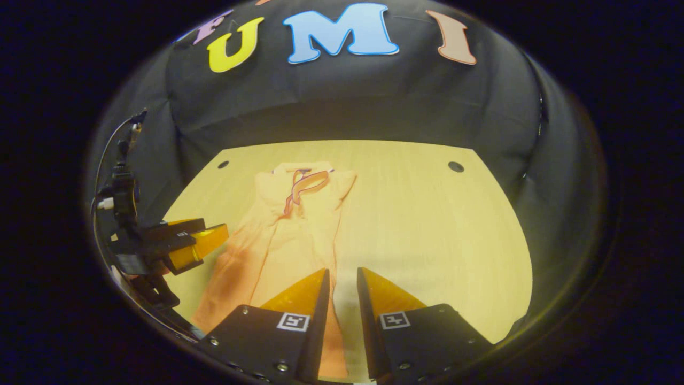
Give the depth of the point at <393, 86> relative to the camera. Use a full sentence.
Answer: The camera sees the point at <393, 86> at a depth of 42.0 centimeters.
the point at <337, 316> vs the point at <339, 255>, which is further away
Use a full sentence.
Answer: Of the point at <337, 316> and the point at <339, 255>, the more remote from the camera is the point at <339, 255>.
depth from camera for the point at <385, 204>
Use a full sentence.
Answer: The point at <385, 204> lies at roughly 37.4 centimeters from the camera.
